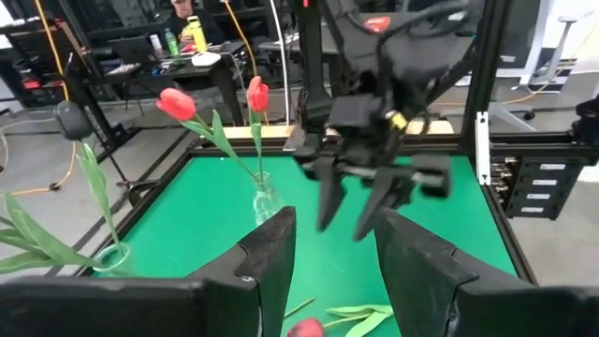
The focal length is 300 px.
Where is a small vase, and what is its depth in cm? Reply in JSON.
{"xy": [267, 200], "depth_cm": 56.1}
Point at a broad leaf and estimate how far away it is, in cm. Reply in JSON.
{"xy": [369, 322], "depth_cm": 40.5}
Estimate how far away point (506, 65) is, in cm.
186.2
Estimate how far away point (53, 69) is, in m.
2.05
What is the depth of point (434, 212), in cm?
57.0
